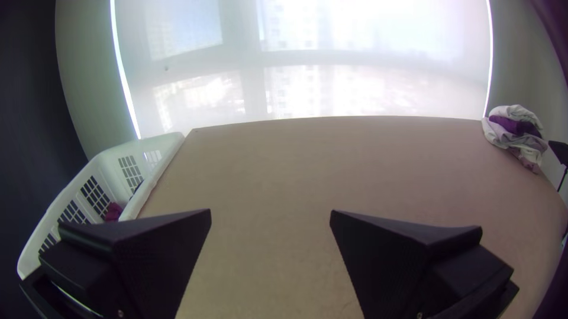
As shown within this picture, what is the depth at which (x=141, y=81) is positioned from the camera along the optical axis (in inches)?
27.28

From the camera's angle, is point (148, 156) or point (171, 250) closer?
point (171, 250)

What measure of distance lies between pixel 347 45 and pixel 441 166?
0.54 metres

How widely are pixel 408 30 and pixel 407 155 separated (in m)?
0.62

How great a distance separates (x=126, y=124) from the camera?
80.1 centimetres

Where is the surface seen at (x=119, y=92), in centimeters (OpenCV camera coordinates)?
(-69.6, -32.9, 71.2)

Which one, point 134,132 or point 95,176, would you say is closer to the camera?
point 95,176

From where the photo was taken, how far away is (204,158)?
42.2cm

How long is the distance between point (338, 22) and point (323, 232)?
707 mm

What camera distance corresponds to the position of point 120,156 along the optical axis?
0.56m

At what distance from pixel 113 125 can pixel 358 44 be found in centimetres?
117.1

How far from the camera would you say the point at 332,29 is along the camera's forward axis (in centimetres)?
59.3

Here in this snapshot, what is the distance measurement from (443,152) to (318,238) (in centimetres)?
38.8

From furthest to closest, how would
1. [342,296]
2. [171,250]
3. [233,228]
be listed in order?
[233,228], [342,296], [171,250]

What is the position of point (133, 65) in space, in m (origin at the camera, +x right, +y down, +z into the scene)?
(-0.579, -0.418, 0.650)

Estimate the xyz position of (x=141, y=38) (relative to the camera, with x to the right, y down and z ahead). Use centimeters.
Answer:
(-51.8, -50.8, 58.8)

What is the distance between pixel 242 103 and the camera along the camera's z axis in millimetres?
755

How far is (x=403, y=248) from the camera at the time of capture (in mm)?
50

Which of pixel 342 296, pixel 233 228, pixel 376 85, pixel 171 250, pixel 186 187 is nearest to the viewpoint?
pixel 171 250

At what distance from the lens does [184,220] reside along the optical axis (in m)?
0.08

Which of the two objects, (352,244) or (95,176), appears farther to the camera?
(95,176)

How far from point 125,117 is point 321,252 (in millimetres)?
995

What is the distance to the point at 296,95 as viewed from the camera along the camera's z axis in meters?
0.74
